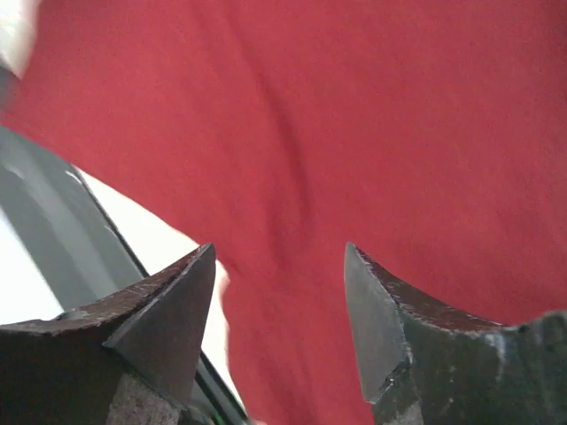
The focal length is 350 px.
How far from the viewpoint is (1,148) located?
1.364 ft

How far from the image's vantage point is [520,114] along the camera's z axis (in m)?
0.236

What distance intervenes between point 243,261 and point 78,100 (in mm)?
256

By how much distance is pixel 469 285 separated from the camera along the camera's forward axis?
0.252 m

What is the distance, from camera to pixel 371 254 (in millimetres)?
275

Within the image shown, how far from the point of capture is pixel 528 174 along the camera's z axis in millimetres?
237

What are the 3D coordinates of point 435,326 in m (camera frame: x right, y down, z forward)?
(0.028, 0.022, 0.066)

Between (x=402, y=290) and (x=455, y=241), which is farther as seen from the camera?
(x=455, y=241)

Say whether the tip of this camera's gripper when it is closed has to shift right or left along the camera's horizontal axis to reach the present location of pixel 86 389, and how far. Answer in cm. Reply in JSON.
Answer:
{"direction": "left", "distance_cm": 3.1}

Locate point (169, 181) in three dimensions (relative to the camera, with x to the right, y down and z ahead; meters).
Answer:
(-0.117, -0.028, 0.336)

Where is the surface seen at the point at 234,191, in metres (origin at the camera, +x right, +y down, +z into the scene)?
(-0.050, -0.017, 0.313)

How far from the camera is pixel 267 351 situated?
0.309 m

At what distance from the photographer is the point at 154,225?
345mm

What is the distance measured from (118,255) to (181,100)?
17.3 centimetres

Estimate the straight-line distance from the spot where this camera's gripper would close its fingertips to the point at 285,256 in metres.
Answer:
0.151

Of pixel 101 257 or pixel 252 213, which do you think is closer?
pixel 252 213

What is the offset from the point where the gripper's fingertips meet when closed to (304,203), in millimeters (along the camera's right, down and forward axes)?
(17, -25, 142)

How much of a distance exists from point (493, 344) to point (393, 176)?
23.4cm

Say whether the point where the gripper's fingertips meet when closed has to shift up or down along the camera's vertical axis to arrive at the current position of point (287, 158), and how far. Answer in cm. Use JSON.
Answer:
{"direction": "up", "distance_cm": 6.3}

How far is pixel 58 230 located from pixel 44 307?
0.318ft

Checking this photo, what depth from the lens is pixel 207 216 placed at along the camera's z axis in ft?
1.062

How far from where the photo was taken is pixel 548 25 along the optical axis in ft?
0.749

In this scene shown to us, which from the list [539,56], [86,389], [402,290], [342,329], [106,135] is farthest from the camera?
[106,135]

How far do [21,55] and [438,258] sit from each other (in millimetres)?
494

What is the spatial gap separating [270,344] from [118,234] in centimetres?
19.5

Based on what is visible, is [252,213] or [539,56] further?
[252,213]

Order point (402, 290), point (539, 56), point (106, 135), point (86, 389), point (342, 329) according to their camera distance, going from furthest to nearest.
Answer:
point (106, 135), point (342, 329), point (539, 56), point (402, 290), point (86, 389)
